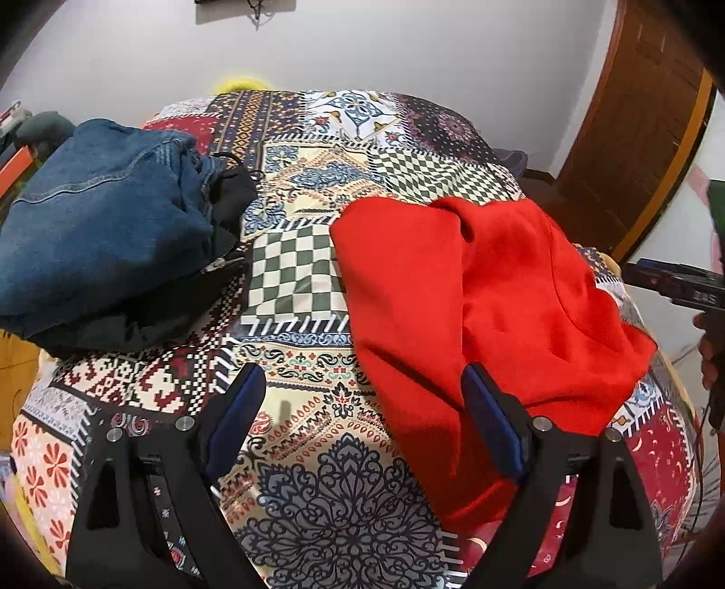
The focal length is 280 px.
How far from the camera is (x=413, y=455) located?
0.426ft

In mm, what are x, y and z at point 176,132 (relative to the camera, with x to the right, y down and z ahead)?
(-190, -163, 201)

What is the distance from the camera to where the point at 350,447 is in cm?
14.9

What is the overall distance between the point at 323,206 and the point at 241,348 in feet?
0.496

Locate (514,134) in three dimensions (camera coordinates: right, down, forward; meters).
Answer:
(0.960, -1.004, 1.377)

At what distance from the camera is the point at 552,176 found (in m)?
1.659

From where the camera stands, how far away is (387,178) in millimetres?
377

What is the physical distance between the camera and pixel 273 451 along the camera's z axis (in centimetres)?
13.9

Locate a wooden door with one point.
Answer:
(635, 135)

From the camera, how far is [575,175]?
1.433 meters

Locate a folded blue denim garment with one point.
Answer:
(100,217)

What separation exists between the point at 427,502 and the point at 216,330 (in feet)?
0.632

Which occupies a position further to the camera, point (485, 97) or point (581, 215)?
point (581, 215)

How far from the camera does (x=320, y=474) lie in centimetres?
13.5

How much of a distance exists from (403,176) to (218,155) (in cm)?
27.5

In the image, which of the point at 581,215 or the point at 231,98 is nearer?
the point at 231,98

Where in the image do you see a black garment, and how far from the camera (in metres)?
[150,312], 0.160 metres

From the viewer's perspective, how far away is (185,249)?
0.147 m

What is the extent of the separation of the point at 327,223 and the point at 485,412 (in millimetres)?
207

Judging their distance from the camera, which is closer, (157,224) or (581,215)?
(157,224)

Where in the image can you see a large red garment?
(490,307)

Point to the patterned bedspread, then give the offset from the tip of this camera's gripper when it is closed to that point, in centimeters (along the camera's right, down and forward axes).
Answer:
[308,408], offset (-3.4, 3.8, 3.1)
